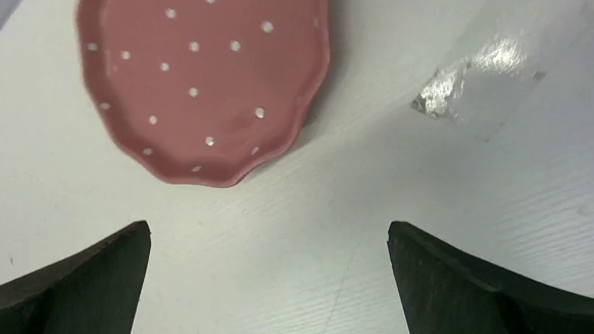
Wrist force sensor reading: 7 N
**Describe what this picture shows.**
A pink dish with white dots and a crumpled piece of clear plastic lie on a pale surface, with two dark gripper fingers at the bottom of the view.

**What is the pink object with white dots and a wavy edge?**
A plate or shallow dish

**What is the distance that the fingertips are from the pink plate at (x=201, y=50), in metres? Use a full sentence.**
The separation between the fingertips and the pink plate at (x=201, y=50) measures 0.161 m.

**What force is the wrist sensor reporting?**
7 N

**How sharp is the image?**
Somewhat soft and grainy

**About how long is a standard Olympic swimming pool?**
50 metres

